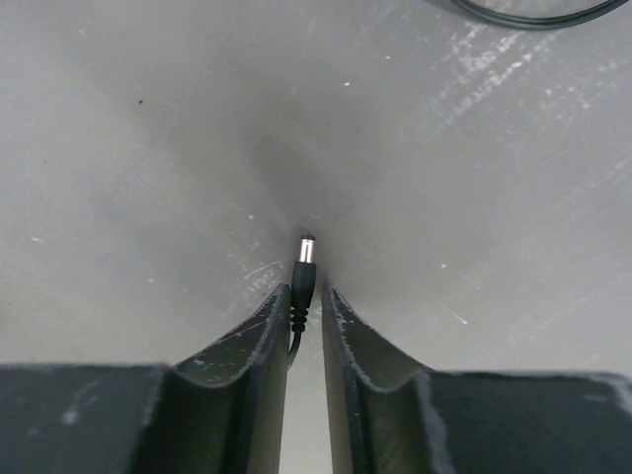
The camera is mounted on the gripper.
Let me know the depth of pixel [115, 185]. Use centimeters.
Approximately 15.0 cm.
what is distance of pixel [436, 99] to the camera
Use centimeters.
About 12.2 cm.
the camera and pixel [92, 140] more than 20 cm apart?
No
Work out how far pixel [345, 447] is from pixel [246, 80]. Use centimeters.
Around 11.4 cm.
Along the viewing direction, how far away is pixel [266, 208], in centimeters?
Looks like 14.3 cm.
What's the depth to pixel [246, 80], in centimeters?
It's 12.9 cm away.
